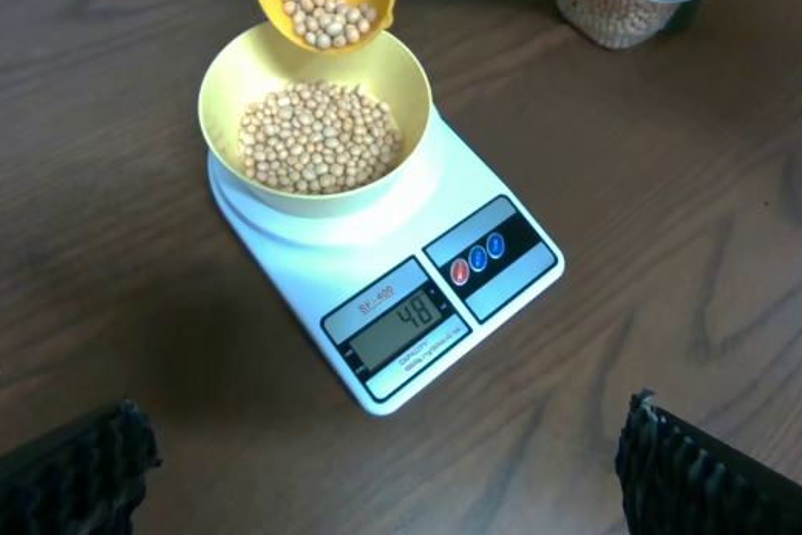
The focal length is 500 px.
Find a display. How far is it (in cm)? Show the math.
Location: (411, 317)
Edges: (358, 356), (432, 303)
Size in the image = sqrt((432 - 358)^2 + (356 - 303)^2) = 91 px
Actual size ≈ 5.1 cm
Depth = focal length * actual size / size in the image = 500 * 5.1 / 91 = 28.0 cm
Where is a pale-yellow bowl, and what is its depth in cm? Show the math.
Location: (260, 62)
Edges: (199, 111), (423, 131)
Size in the image = sqrt((423 - 199)^2 + (131 - 111)^2) = 225 px
Actual size ≈ 11.7 cm
Depth = focal length * actual size / size in the image = 500 * 11.7 / 225 = 26.0 cm
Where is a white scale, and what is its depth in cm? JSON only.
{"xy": [405, 277], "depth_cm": 28.6}
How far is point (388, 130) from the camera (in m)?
0.296
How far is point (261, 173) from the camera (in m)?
0.275
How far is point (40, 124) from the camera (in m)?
0.335
